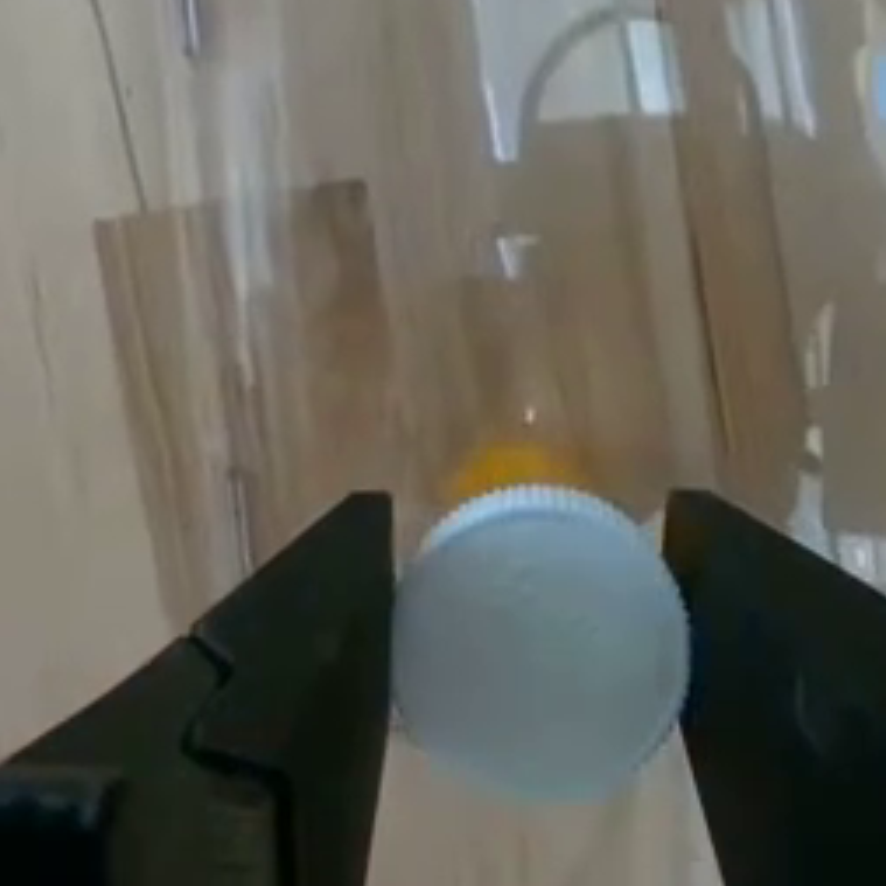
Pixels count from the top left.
The span of the white cap from edge to edge is 0.024 m.
Measured from the camera, the white cap is 0.090 m away.
